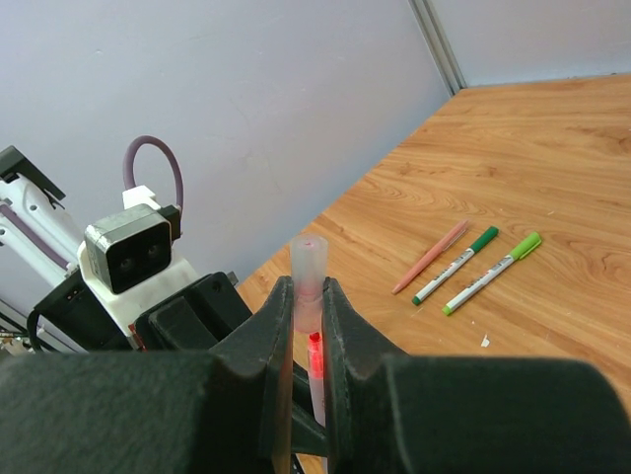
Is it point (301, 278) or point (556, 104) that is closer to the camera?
point (301, 278)

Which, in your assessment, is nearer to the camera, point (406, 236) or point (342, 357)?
point (342, 357)

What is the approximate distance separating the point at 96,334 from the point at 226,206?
1.775 ft

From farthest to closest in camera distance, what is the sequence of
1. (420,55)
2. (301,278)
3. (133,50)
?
(420,55) > (133,50) > (301,278)

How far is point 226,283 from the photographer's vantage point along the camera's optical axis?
0.799ft

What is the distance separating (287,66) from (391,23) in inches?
10.18

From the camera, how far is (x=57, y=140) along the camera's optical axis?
64.9cm

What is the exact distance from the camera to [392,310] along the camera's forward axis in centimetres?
49.2

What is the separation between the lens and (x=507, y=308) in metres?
0.400

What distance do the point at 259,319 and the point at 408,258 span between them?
473 millimetres

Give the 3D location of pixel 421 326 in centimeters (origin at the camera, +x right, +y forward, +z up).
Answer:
(12.7, 44.7, -10.7)

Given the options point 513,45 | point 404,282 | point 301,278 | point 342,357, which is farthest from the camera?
point 513,45

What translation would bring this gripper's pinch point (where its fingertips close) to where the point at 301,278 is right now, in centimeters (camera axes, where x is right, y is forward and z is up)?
(0.2, -1.0, 0.4)

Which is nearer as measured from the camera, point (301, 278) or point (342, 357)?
point (342, 357)

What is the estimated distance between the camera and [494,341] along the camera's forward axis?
1.250 ft

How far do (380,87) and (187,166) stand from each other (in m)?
0.451

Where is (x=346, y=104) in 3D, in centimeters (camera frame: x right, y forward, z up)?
(7.3, 83.2, 28.3)

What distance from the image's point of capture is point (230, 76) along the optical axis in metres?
0.725

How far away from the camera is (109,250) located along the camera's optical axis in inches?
7.96

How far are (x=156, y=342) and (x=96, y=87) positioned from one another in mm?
601

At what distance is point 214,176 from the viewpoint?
2.518ft

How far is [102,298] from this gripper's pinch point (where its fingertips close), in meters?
0.141

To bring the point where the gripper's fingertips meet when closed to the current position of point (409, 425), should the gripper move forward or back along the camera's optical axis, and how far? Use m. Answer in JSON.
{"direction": "back", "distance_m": 0.113}

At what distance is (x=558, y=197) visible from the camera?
47.3cm

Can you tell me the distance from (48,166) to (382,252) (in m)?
0.584

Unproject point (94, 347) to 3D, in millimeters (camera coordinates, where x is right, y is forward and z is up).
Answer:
(-156, 270, -80)

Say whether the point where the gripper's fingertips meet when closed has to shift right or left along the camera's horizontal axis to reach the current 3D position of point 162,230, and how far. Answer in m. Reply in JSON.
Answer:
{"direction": "left", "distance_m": 0.082}
